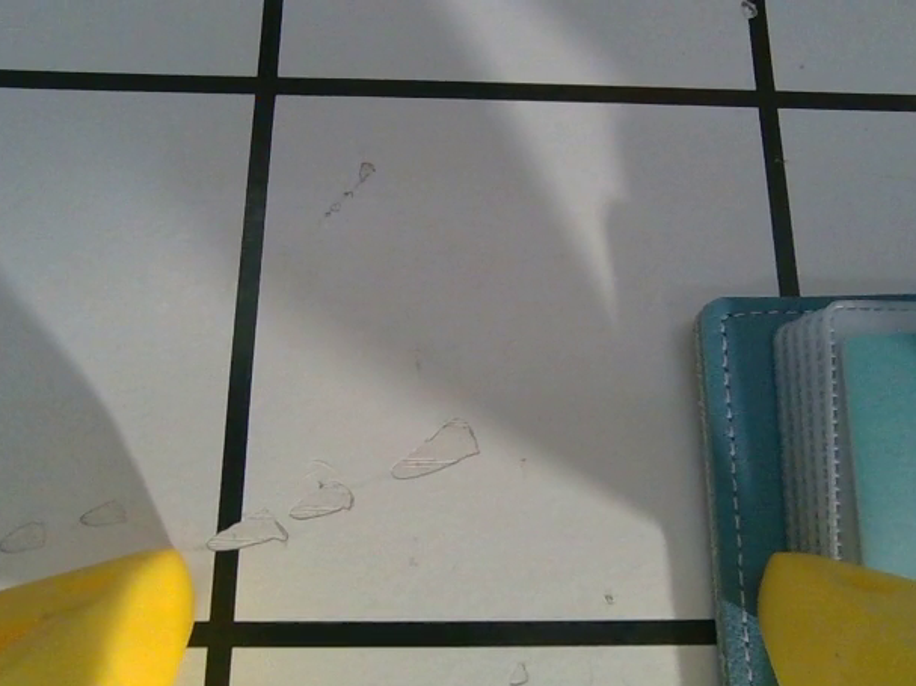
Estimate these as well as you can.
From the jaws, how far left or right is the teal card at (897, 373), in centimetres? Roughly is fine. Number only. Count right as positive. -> +7
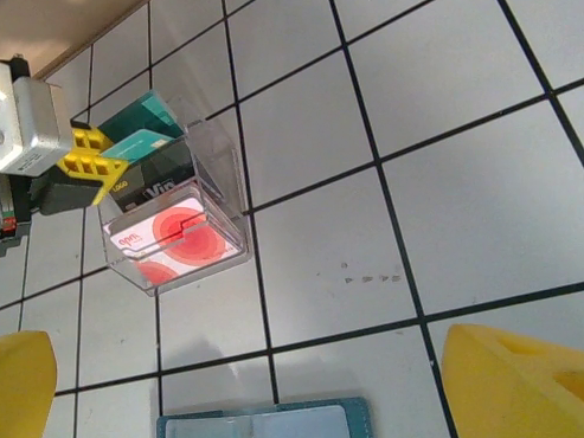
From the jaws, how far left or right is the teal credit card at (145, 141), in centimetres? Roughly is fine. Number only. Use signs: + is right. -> -7
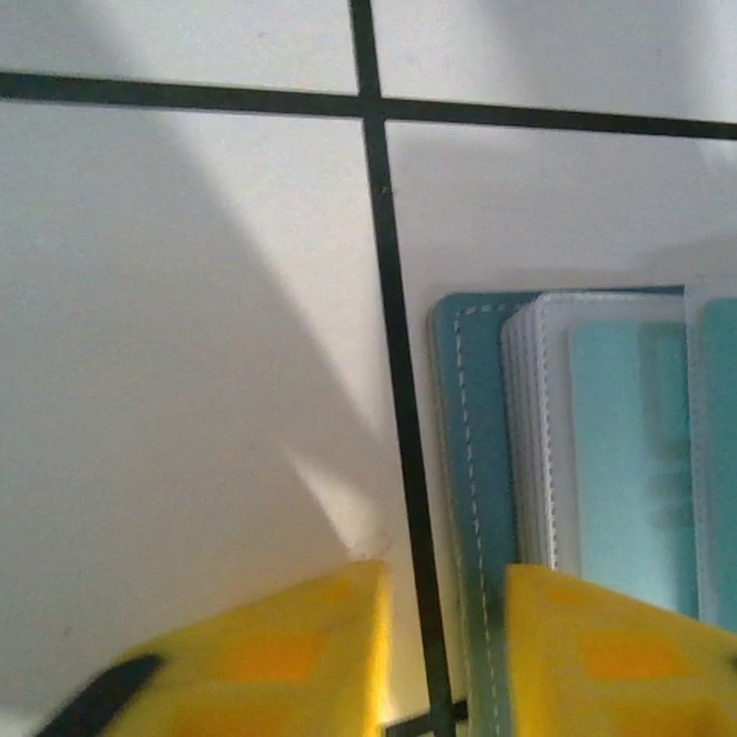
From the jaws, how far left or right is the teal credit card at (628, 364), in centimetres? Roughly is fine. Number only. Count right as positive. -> +3
